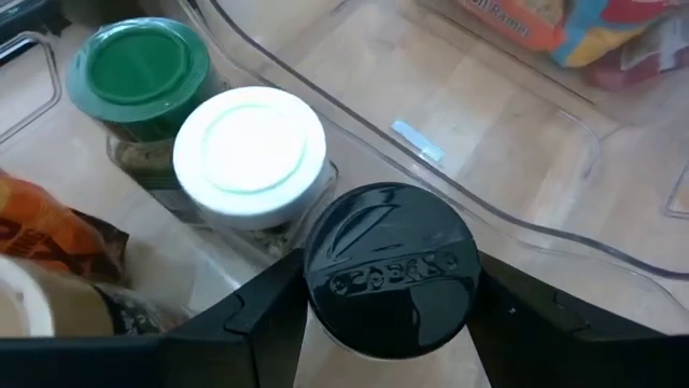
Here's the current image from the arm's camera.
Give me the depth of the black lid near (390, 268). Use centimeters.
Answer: 8.2 centimeters
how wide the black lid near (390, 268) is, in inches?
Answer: 1.6 inches
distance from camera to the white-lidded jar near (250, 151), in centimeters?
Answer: 10.3 centimeters
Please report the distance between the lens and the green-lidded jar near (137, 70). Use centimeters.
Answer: 11.2 centimeters
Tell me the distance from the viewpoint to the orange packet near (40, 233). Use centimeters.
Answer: 13.0 centimeters
